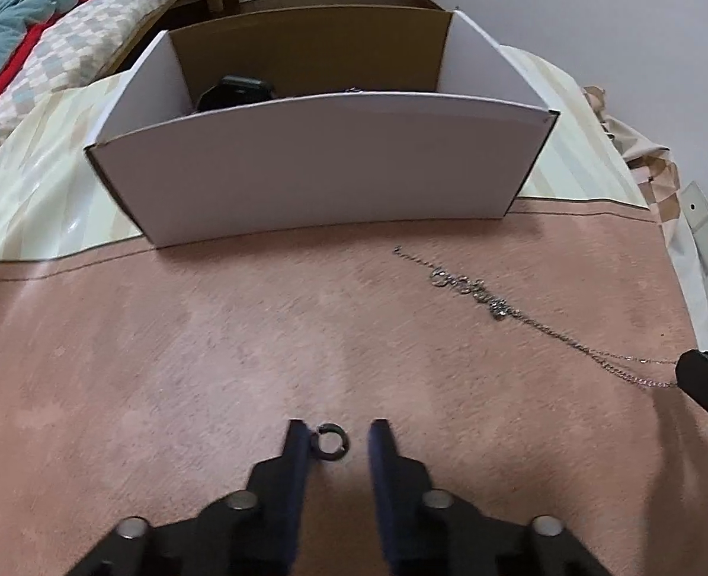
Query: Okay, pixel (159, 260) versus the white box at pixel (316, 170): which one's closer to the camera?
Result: white box at pixel (316, 170)
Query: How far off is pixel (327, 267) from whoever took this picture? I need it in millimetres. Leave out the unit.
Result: 158
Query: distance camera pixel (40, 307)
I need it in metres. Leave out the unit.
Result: 0.14
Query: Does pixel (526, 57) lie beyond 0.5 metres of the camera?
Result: no
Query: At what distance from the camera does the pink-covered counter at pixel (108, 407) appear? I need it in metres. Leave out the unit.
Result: 0.12
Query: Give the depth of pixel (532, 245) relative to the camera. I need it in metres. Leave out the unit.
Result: 0.17
